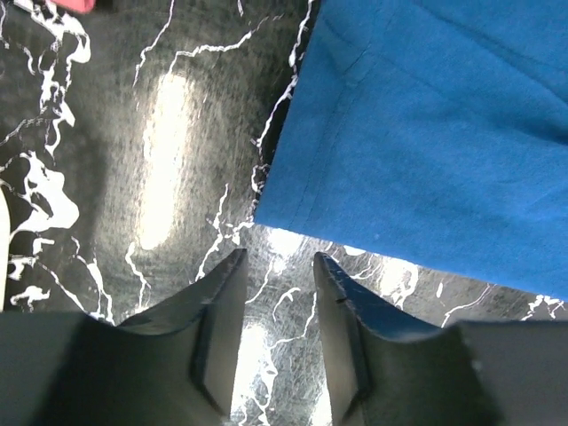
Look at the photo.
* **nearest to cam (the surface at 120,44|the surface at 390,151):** the surface at 120,44
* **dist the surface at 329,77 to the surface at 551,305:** 20.3 cm
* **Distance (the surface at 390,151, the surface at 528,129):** 6.3 cm
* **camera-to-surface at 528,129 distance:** 15.8 cm
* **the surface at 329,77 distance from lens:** 15.1 cm
